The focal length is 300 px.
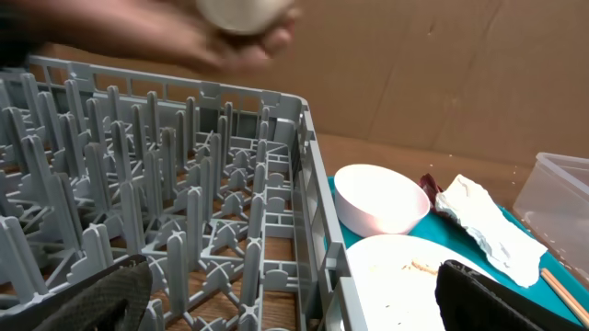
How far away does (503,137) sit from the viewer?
0.627 meters

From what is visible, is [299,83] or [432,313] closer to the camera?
[432,313]

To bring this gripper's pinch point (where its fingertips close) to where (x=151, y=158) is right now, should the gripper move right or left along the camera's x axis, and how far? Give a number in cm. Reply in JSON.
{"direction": "left", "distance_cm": 13.4}

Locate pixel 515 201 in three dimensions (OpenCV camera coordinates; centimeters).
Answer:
(35.6, 5.7, 47.7)

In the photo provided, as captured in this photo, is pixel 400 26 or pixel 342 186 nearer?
pixel 342 186

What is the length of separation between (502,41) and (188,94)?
21.85 inches

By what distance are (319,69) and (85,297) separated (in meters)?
0.542

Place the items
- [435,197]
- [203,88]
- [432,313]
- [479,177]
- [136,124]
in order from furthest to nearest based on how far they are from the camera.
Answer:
1. [479,177]
2. [203,88]
3. [435,197]
4. [136,124]
5. [432,313]

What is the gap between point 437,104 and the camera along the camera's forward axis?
589 mm

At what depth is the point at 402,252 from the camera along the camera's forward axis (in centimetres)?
33.2

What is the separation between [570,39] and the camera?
0.525 meters

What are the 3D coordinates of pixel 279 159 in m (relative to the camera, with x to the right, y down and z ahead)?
(-0.024, -0.011, 0.462)

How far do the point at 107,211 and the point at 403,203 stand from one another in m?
0.334

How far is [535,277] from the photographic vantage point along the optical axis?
0.343 metres

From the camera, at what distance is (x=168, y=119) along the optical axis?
0.468 m

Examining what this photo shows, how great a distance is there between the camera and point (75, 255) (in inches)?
10.50

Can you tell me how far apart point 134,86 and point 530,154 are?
79.9 cm

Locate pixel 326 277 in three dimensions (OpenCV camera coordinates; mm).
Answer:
(22, 77, 206)

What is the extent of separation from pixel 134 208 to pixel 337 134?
45.6 centimetres

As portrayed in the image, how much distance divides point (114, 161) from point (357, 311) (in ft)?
1.078

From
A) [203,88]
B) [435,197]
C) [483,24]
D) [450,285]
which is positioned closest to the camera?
[450,285]

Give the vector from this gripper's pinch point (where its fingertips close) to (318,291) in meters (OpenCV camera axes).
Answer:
(0.019, 0.058, 0.124)

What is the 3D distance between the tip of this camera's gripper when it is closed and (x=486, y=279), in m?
0.054

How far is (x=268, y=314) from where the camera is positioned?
257 millimetres

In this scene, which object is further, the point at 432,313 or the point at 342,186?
the point at 342,186

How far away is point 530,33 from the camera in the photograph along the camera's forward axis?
0.521 m

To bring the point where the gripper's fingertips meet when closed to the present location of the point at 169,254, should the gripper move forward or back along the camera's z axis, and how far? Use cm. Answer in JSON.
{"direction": "forward", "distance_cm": 11.4}
